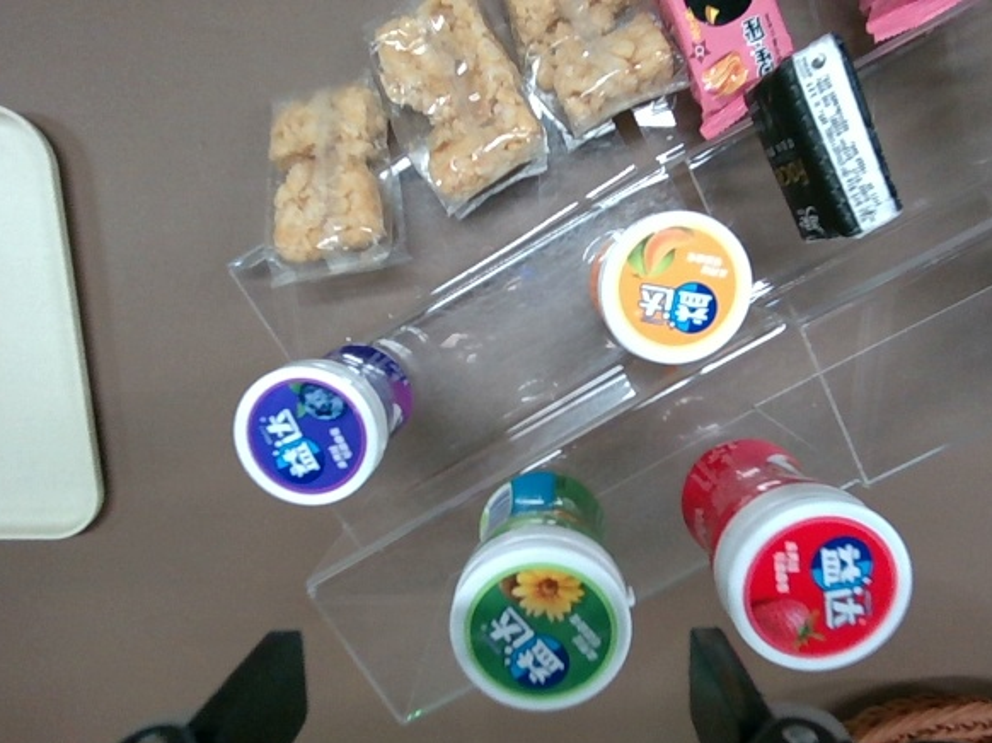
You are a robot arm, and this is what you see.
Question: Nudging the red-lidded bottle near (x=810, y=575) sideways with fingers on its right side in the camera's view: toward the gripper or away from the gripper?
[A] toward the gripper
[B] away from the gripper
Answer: A

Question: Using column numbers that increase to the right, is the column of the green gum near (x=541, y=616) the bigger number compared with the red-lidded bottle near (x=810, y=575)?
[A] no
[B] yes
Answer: A

